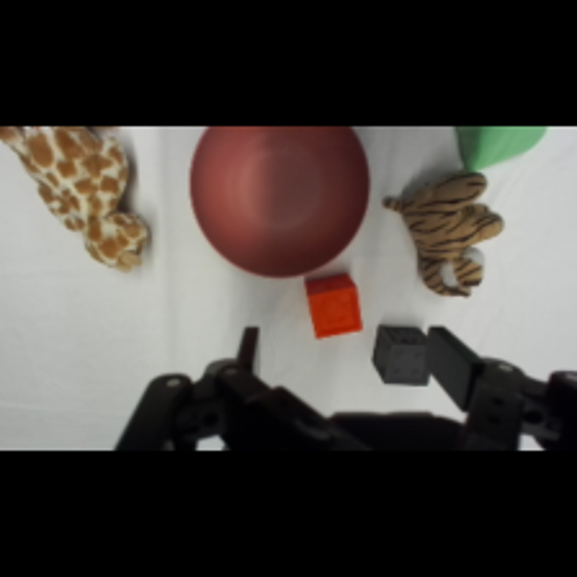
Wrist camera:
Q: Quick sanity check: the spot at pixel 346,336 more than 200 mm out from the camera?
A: yep
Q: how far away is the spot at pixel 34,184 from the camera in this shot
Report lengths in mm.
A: 352 mm
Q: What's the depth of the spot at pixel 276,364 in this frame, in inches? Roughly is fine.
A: 17 in
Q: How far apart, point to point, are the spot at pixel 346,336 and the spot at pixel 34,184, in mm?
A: 411 mm
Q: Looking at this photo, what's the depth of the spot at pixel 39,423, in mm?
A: 454 mm
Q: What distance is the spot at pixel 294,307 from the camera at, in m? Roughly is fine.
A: 0.40 m
